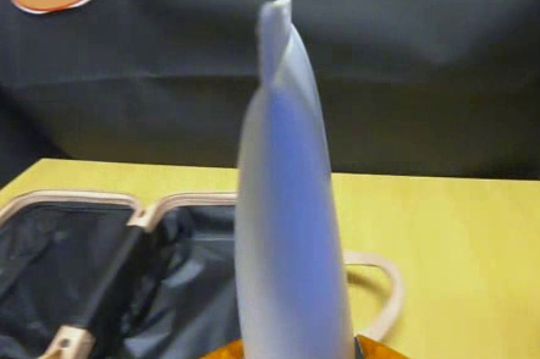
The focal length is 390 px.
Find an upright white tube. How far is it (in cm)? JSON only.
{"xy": [292, 243], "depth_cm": 9.4}
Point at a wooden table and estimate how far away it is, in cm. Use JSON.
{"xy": [484, 269], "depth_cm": 42.6}
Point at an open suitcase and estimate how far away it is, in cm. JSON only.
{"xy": [69, 298], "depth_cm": 31.5}
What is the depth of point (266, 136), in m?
0.093
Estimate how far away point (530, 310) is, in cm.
35.9
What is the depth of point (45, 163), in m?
0.666
